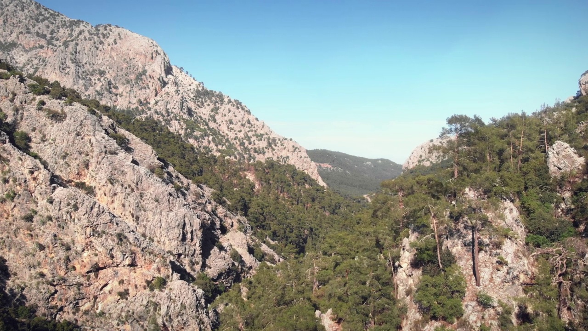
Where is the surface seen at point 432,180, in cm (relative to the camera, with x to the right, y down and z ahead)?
(1795, 199, 4356)

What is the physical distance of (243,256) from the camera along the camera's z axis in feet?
208

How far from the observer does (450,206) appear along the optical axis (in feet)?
110

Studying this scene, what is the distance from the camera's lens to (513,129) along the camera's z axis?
151ft

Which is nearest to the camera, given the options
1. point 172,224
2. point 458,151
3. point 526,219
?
point 526,219

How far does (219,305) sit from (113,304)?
14.1 meters

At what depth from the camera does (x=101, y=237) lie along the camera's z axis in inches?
1838

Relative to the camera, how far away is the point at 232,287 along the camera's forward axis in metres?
56.9

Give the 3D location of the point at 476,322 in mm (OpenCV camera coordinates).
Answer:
(15268, 13117, 28109)

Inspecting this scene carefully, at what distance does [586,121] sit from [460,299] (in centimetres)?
3537

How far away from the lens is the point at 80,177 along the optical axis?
54.5 meters

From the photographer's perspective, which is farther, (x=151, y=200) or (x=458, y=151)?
(x=151, y=200)

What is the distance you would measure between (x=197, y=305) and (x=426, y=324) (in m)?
30.0

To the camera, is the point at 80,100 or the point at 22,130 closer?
the point at 22,130

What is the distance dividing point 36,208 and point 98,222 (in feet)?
26.8

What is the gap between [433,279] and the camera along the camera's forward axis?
31250mm

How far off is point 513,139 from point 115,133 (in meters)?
67.2

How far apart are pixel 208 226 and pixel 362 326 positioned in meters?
37.7

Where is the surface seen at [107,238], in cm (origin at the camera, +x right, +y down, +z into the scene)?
(-2600, 1020, 4681)

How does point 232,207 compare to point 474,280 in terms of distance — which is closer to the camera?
point 474,280

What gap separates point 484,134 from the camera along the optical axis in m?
45.5

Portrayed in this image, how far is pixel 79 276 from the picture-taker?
4419cm

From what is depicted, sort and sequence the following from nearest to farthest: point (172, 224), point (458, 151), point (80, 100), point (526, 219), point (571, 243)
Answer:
1. point (571, 243)
2. point (526, 219)
3. point (458, 151)
4. point (172, 224)
5. point (80, 100)
